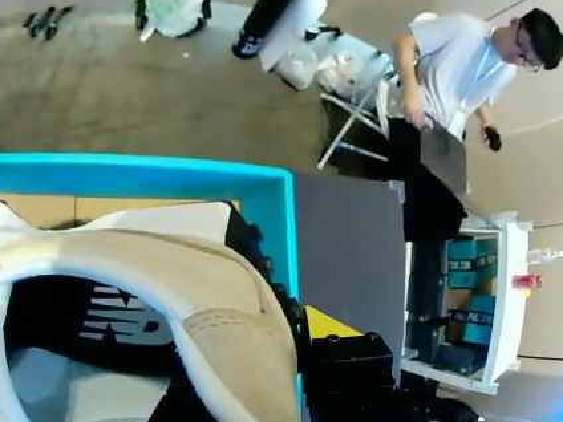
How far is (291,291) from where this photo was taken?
22.9 centimetres

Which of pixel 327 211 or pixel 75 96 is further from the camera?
pixel 75 96

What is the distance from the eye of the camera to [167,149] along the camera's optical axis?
1.07m

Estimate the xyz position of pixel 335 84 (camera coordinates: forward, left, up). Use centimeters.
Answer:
(142.2, -29.8, 70.4)

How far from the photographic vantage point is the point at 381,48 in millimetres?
1655

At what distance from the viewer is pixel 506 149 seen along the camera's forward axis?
4.925 feet

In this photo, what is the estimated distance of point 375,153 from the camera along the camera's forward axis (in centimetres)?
147.2

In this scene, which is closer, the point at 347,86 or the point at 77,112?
the point at 77,112

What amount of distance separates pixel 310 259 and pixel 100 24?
150.1 cm

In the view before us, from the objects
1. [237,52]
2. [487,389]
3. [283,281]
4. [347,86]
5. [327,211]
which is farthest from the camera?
[347,86]

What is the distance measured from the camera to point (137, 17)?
0.99m

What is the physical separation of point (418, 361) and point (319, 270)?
1.26 metres

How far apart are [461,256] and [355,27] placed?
58.49 inches

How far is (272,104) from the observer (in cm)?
131.4

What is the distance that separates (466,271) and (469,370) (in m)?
0.48

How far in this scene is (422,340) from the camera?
1.22 metres

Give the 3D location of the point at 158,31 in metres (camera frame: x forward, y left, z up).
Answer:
(1.090, 0.619, 0.896)

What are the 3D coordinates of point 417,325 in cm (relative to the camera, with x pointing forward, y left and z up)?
(128.0, -72.4, -61.8)

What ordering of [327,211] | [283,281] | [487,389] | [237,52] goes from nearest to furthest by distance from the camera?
[283,281] → [327,211] → [487,389] → [237,52]

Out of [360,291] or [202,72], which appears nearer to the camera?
[360,291]

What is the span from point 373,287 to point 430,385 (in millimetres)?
1473

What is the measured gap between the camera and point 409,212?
1013 mm

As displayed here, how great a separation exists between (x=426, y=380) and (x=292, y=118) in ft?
5.48
